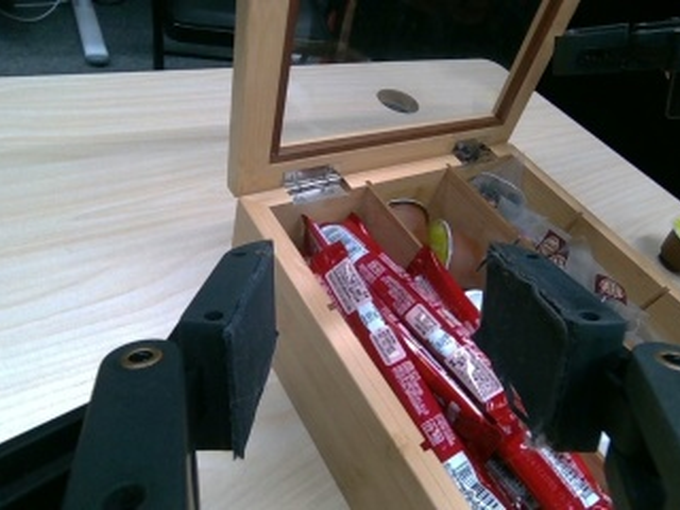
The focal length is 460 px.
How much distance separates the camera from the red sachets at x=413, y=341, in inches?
about 8.3in
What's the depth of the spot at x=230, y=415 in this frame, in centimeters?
about 7.6cm
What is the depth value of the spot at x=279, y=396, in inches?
about 9.9in
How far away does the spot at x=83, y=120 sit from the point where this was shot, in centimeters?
about 36.5cm
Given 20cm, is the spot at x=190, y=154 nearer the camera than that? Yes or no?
no
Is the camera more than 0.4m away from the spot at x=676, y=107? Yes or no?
no
